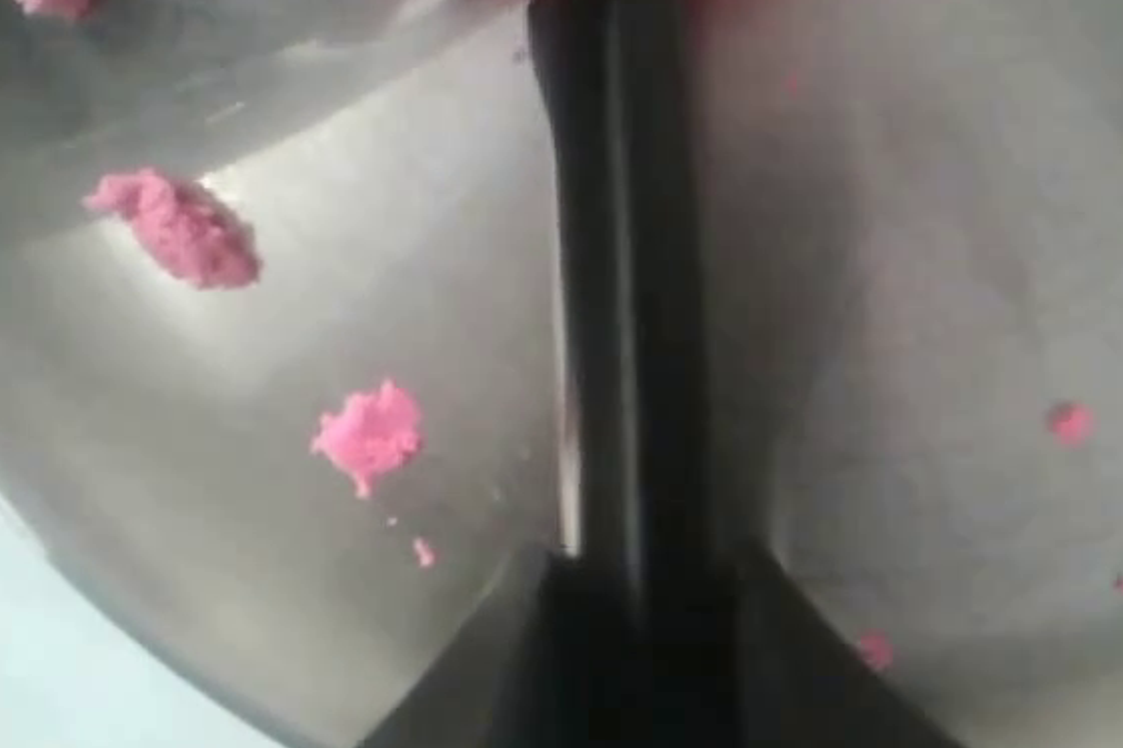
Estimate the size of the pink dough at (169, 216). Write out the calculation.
Physical size: about 2.2 cm
Opposite edges: (116, 174), (251, 281)
Size in the image = sqrt((251 - 116)^2 + (281 - 174)^2) = 172 px
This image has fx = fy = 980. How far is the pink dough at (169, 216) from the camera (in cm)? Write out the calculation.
Depth = focal length * physical size / size in the image = 980 * 2.2 / 172 = 12.5 cm
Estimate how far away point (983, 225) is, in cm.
11.6
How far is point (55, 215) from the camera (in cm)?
13.0
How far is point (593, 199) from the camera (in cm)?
11.8
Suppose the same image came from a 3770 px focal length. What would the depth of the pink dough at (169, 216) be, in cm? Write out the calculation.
Depth = focal length * physical size / size in the image = 3770 * 2.2 / 172 = 48.2 cm
